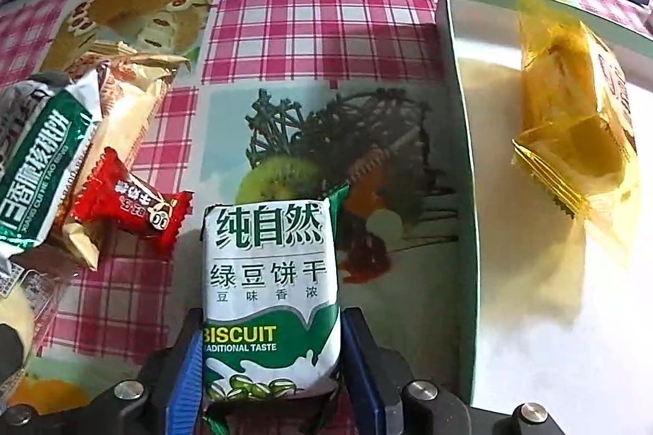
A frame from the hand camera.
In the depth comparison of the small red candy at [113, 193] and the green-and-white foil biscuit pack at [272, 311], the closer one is the green-and-white foil biscuit pack.
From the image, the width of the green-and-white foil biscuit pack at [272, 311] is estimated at 1.5 inches.
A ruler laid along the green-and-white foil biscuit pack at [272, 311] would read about 2.3 inches.
